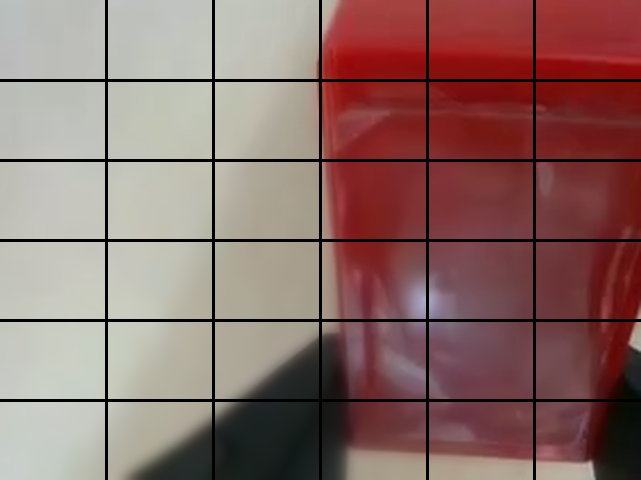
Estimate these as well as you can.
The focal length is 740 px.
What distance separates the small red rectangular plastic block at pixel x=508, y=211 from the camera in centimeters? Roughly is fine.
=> 7 centimetres
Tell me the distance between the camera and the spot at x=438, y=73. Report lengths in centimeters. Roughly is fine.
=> 6 centimetres
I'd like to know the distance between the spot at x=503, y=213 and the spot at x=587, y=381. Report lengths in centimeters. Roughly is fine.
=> 3 centimetres
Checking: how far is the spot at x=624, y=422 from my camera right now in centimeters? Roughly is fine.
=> 9 centimetres
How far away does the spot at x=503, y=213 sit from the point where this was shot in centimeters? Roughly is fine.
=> 7 centimetres
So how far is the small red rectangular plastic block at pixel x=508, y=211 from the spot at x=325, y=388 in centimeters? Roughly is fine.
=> 3 centimetres
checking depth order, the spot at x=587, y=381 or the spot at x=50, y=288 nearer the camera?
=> the spot at x=587, y=381
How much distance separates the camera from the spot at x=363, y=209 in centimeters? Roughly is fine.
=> 7 centimetres
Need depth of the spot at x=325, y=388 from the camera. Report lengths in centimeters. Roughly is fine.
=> 9 centimetres
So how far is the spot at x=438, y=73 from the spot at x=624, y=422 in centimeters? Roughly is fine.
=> 5 centimetres
